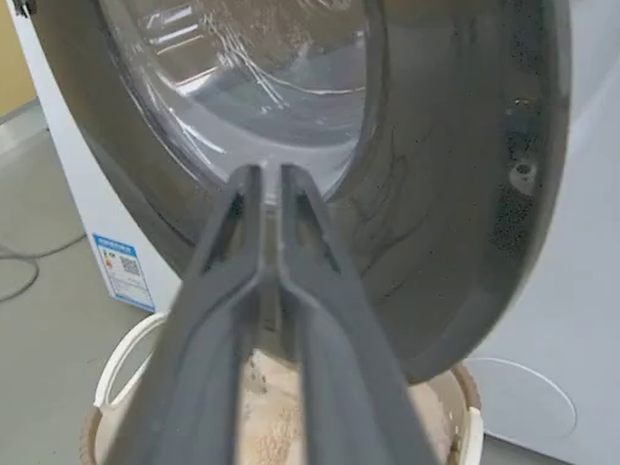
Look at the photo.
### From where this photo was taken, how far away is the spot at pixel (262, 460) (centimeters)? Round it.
It's 52 cm away.

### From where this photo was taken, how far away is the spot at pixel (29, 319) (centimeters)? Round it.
It's 83 cm away.

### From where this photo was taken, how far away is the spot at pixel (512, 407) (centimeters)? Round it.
It's 57 cm away.

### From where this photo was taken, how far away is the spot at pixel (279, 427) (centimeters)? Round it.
It's 53 cm away.

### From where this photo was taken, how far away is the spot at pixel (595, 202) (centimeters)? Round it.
It's 41 cm away.

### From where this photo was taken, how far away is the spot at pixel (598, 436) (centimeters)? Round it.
It's 55 cm away.

